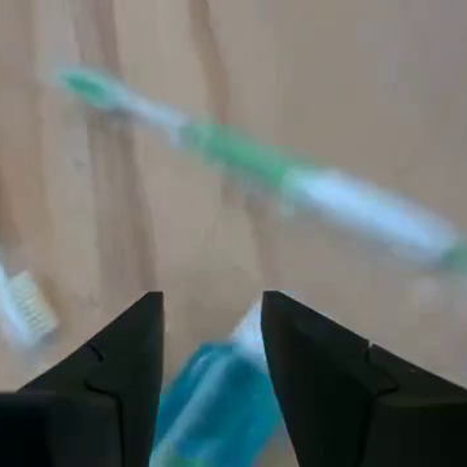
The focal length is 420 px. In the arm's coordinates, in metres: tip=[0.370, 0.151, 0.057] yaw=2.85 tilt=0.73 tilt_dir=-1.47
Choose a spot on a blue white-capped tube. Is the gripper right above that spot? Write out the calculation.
Blue white-capped tube: pixel (217, 388)
Going straight down, the gripper lands at: (244, 325)
Error right in the picture: about -0.010 m
Error up in the picture: about -0.022 m
Picture right, in the arm's axes = (cos(yaw), sin(yaw)) = (cos(2.85), sin(2.85)) = (-0.958, 0.287)
Picture up, in the arm's axes = (-sin(yaw), cos(yaw)) = (-0.287, -0.958)
Move = error right * picture right + error up * picture up = -0.010 * (-0.958, 0.287) + (-0.022) * (-0.287, -0.958) = (0.016, 0.018) m
Goal = tip + move = (0.370, 0.151) + (0.016, 0.018) = (0.386, 0.169) m
Length of the move = sqrt(0.016^2 + 0.018^2) = 0.024 m
Lined up (within 0.02 m)? 0.024 >= 0.02, so no
